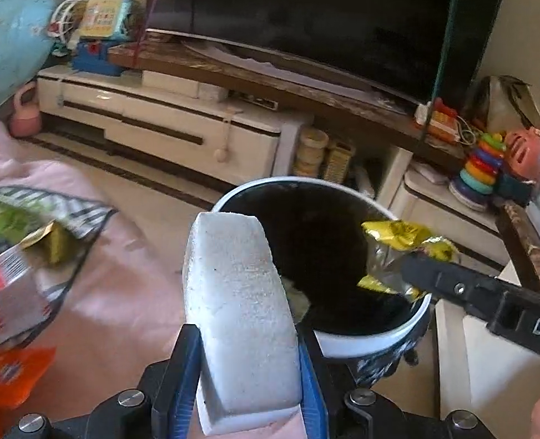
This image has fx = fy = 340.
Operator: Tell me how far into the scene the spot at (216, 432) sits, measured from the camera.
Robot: ~9.6 centimetres
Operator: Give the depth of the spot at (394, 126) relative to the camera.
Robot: ~89.9 centimetres
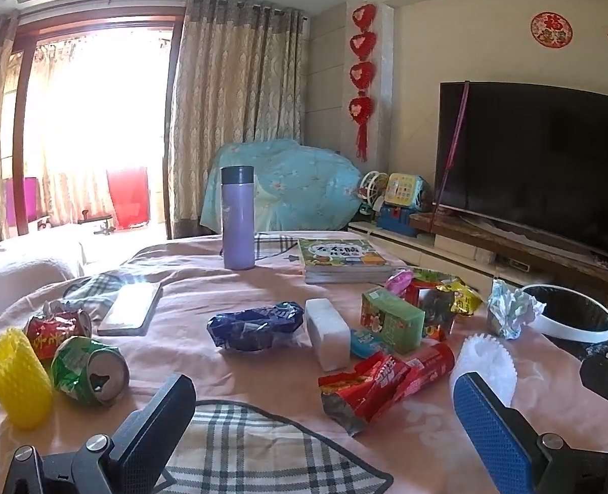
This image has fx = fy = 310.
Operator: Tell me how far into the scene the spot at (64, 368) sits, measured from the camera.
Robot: ~23.4 centimetres
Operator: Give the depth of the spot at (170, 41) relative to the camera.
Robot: ~185.3 centimetres
